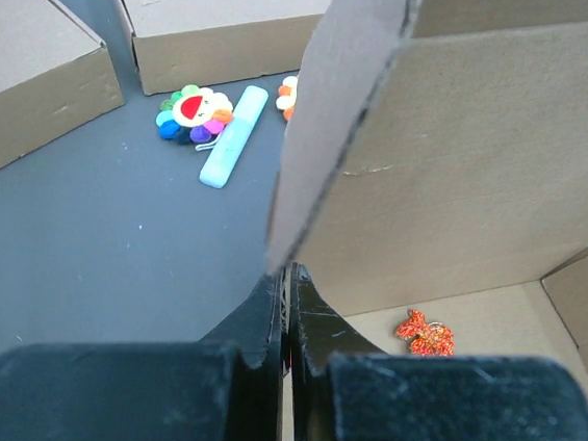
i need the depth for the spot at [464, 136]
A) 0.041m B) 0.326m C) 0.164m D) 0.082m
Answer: C
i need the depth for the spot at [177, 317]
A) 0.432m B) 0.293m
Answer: B
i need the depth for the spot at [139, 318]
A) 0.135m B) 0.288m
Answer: B
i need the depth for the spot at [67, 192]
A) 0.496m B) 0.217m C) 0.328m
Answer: C
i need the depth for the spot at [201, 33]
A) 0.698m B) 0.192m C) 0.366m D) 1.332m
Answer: C
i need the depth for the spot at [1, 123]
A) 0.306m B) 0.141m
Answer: A
